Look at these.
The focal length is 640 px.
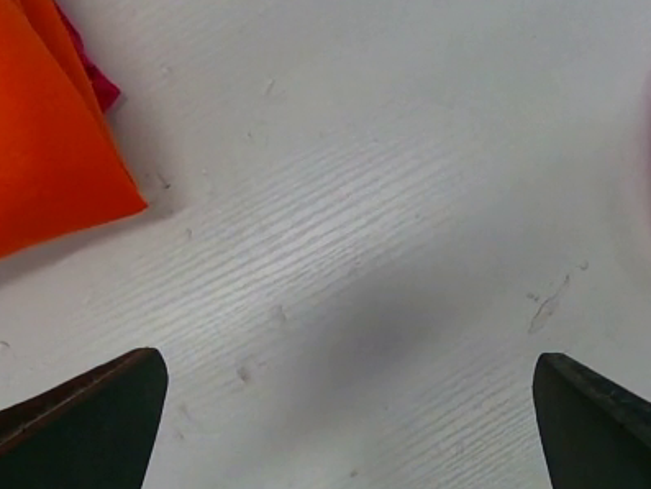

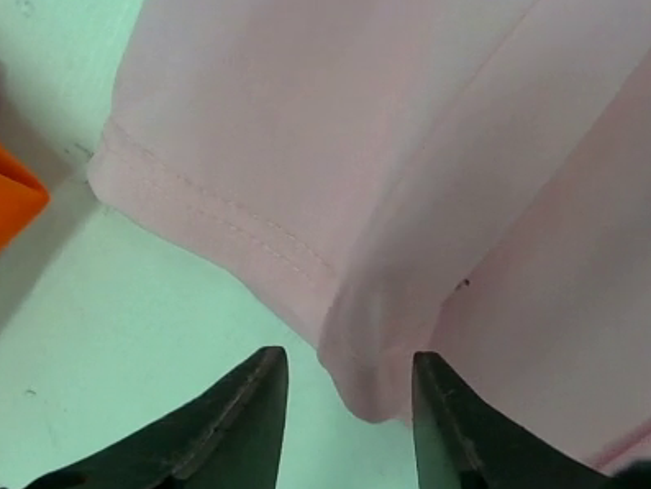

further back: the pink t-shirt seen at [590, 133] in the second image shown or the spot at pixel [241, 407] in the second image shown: The pink t-shirt seen at [590, 133] in the second image shown.
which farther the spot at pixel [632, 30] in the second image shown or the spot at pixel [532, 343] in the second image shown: The spot at pixel [532, 343] in the second image shown.
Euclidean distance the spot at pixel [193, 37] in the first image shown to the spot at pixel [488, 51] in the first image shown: 4.8 inches.
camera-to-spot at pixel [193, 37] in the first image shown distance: 10.9 inches.
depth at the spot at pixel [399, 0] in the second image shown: 6.6 inches.
